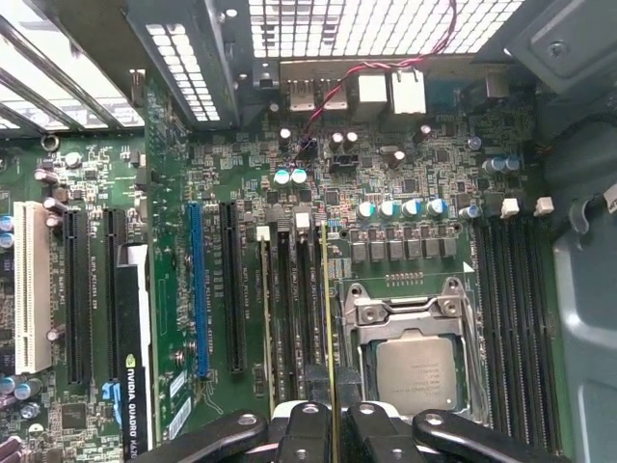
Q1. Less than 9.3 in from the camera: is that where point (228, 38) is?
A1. Yes

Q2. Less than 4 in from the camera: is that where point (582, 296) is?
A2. No

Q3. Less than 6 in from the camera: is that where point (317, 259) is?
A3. No

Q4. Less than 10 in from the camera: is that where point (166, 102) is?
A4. Yes

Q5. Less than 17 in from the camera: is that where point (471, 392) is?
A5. Yes

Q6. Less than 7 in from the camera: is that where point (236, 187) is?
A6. No

